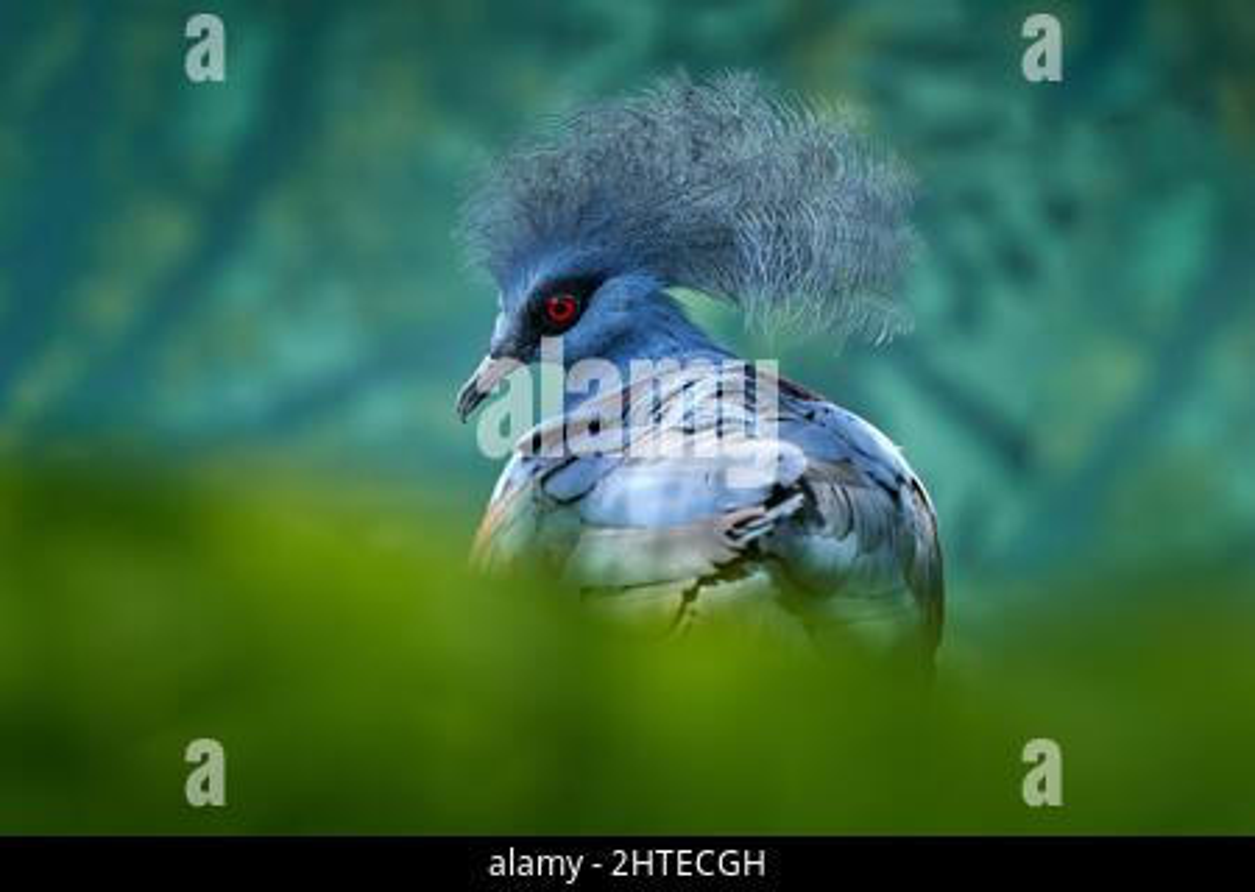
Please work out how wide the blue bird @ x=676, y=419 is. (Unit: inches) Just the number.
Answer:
7.0
